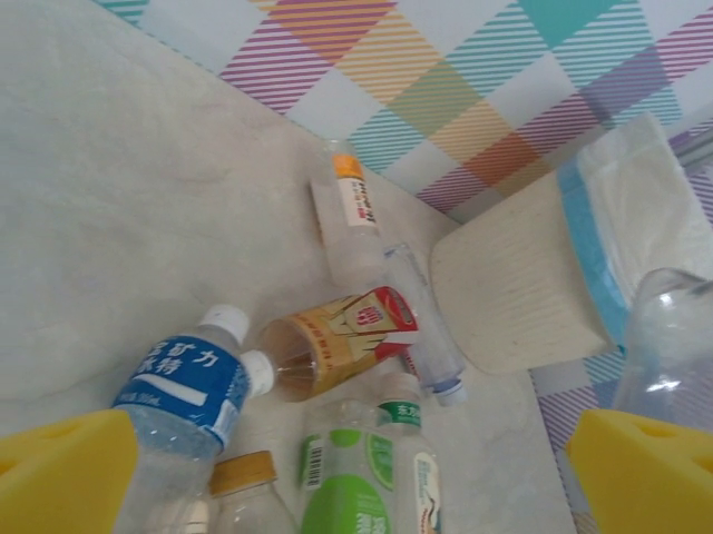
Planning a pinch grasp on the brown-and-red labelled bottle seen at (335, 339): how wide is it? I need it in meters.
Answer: 0.060
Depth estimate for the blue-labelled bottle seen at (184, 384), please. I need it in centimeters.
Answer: 23.0
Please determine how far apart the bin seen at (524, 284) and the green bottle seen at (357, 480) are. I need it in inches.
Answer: 12.1
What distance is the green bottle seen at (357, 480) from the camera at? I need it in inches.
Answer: 11.6
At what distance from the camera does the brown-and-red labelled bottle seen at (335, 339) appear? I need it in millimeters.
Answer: 322
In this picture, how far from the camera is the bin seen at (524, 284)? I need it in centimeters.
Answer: 49.9
